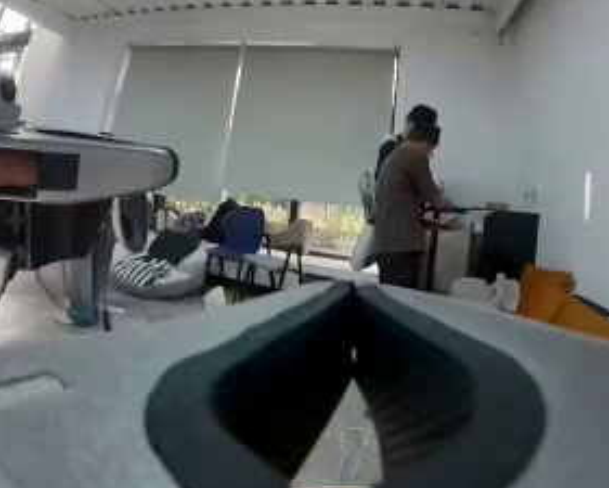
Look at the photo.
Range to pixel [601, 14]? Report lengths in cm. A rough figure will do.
about 98 cm
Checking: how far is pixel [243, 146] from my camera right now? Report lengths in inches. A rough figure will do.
about 141 in
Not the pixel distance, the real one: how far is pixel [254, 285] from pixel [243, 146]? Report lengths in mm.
about 1507 mm
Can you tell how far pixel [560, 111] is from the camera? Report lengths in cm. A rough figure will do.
about 161 cm
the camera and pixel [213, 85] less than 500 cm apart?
yes
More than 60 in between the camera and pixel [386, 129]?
yes
